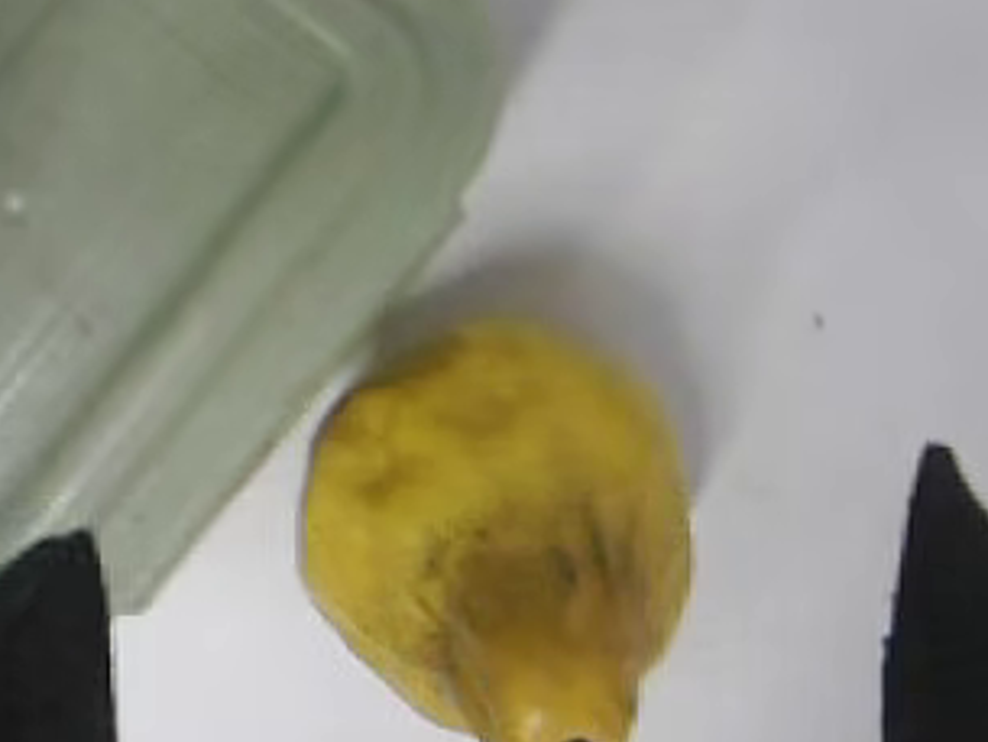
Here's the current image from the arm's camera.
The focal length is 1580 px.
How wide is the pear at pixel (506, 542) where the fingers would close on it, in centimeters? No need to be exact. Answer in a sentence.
The width across the pear at pixel (506, 542) works out to 7 centimeters.
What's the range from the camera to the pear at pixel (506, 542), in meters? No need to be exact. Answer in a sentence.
In camera coordinates, the pear at pixel (506, 542) has a depth of 0.24 meters.
